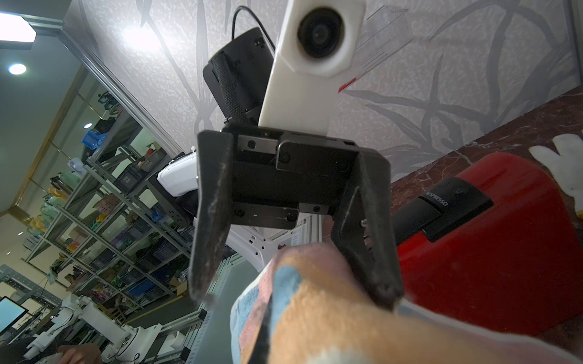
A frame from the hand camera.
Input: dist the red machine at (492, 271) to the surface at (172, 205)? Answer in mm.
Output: Around 482 mm
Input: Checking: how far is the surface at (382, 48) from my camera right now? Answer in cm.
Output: Around 52.6 cm
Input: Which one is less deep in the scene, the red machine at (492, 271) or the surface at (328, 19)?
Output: The surface at (328, 19)
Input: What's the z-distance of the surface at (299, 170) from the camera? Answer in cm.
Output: Around 13.6 cm
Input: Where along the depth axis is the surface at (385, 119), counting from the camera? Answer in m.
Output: Around 0.603 m
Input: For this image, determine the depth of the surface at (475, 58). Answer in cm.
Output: Around 50.5 cm
